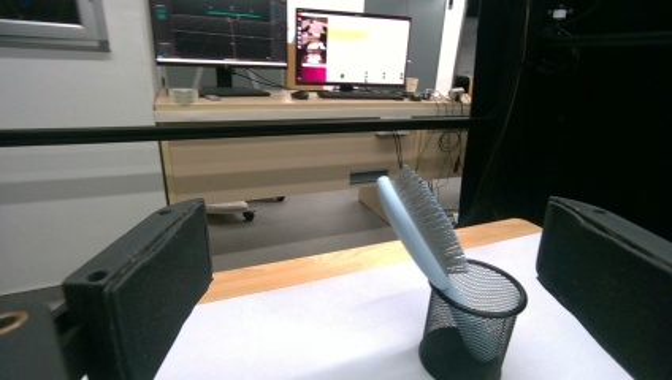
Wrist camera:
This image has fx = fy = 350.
Find the depth of the brush at pixel (419, 220). I need it in feet. Format: JSON
=> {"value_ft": 0.9}
Find the depth of point (229, 219). I need it in feet. Format: JSON
=> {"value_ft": 6.7}
Find the depth of point (408, 114). I need it in feet. Format: JSON
=> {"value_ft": 5.4}
Find the depth of point (557, 136). I need it in feet. Format: JSON
=> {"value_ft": 4.8}
Find the depth of point (574, 37). I need it in feet. Format: JSON
=> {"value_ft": 4.2}
Find the depth of point (503, 349). I need it in feet. Format: JSON
=> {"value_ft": 1.1}
Of point (248, 320) and point (628, 186), which is a longer way from the camera? Format: JSON
=> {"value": "point (628, 186)"}
